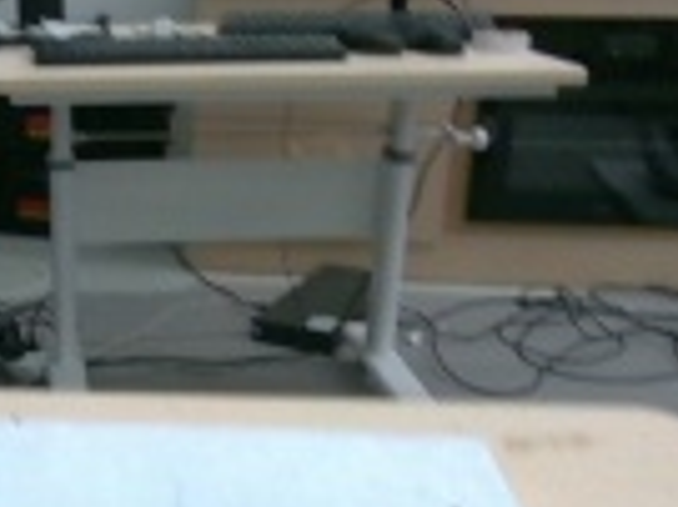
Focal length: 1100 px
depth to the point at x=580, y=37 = 9 ft
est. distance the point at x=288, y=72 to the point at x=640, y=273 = 5 ft
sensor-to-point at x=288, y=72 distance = 5 ft
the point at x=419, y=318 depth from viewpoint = 9 ft
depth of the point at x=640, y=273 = 9 ft
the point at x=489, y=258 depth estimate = 9 ft
